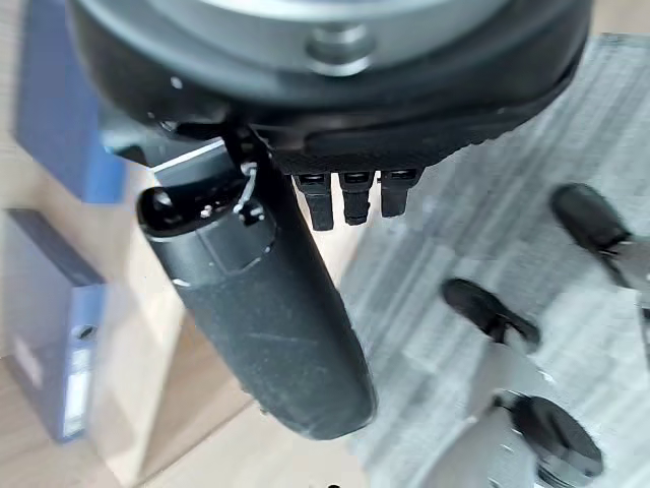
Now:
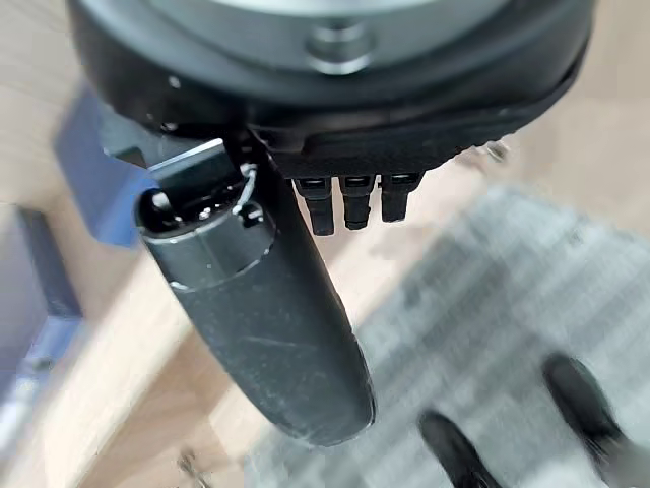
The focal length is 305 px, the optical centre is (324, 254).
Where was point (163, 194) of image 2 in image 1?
on the gripper
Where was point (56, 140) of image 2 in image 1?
[15, 128]
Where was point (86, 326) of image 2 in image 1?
[112, 289]
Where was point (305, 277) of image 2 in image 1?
on the gripper
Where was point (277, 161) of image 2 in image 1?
on the gripper
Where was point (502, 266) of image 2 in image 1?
hidden
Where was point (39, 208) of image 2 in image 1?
[29, 206]
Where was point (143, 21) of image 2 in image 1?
on the gripper
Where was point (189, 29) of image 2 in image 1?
on the gripper
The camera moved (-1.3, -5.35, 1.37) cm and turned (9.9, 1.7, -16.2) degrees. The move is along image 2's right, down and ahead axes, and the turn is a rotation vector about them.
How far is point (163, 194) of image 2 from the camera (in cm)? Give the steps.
Same point in image 1: it moves with the camera, so can't triangulate
Estimated depth ≈ 6.3 cm
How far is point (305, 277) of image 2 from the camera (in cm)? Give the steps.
Same point in image 1: it moves with the camera, so can't triangulate
Estimated depth ≈ 7.4 cm
